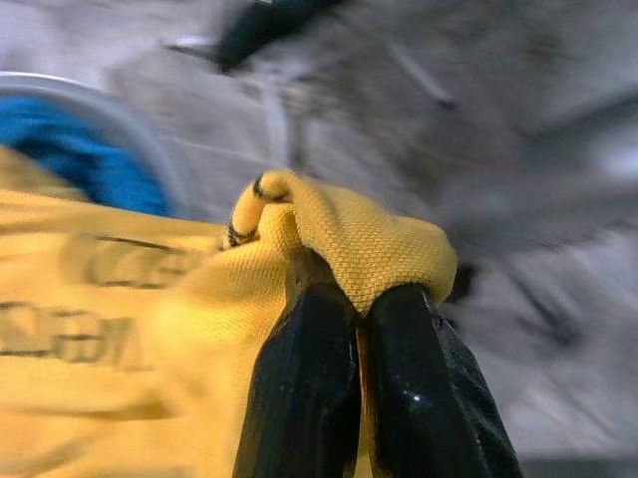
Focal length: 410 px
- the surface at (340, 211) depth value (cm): 8.5
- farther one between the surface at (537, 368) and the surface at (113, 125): surface at (537, 368)
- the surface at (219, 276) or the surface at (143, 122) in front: surface at (219, 276)
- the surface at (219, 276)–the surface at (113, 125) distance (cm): 26.1
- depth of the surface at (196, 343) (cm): 10.8
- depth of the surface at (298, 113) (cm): 103.0
